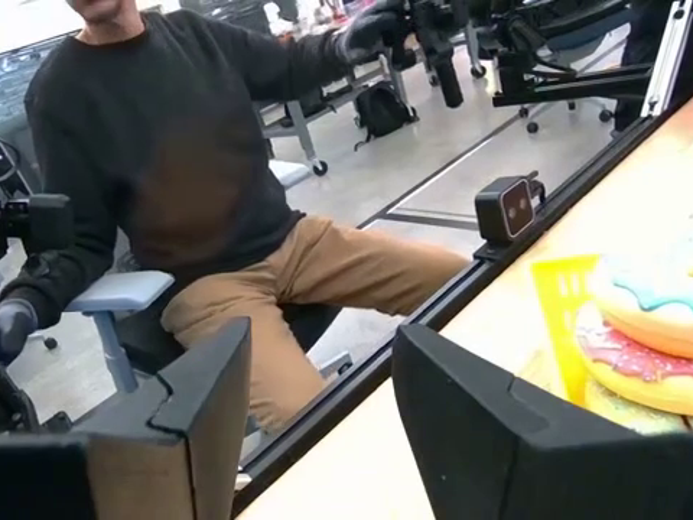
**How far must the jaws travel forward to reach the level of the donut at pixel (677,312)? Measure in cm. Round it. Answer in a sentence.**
Along where the gripper points, the separation between its tips and the donut at pixel (677,312) is 7 cm.

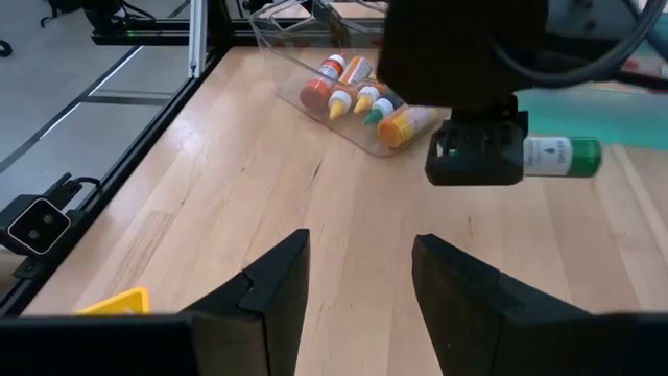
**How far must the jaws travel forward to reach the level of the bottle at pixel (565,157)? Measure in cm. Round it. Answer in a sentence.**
Along where the gripper points, the separation between its tips and the bottle at pixel (565,157) is 9 cm.

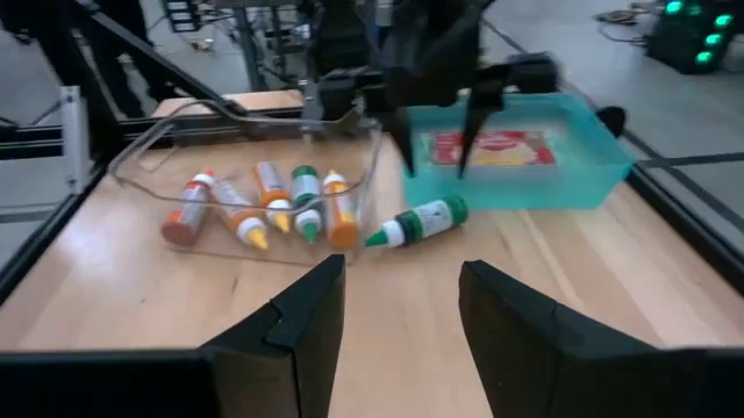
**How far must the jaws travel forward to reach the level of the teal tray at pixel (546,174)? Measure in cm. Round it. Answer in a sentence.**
Along where the gripper points, the separation between its tips and the teal tray at pixel (546,174) is 30 cm.

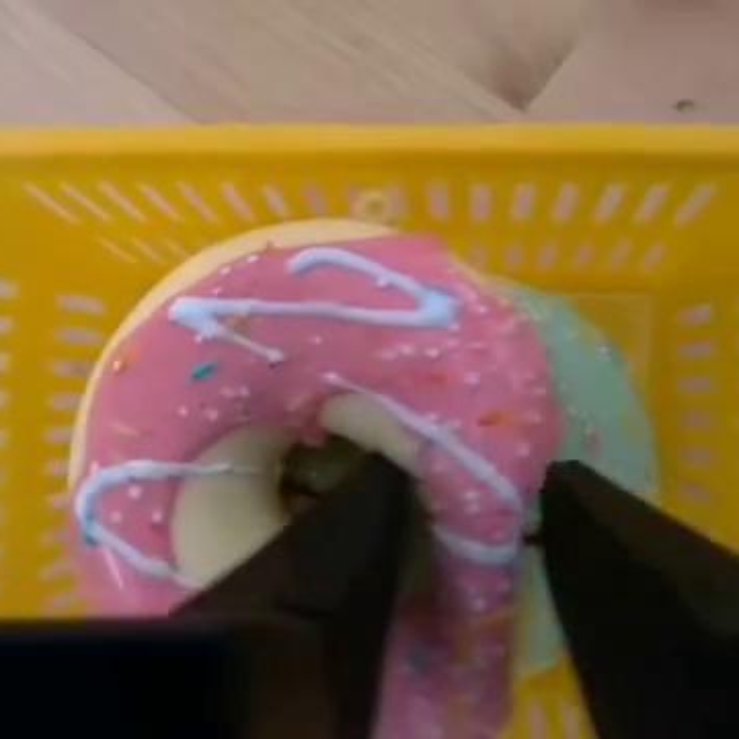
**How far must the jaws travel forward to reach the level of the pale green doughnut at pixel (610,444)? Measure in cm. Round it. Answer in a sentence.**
Along where the gripper points, the separation between its tips and the pale green doughnut at pixel (610,444) is 1 cm.

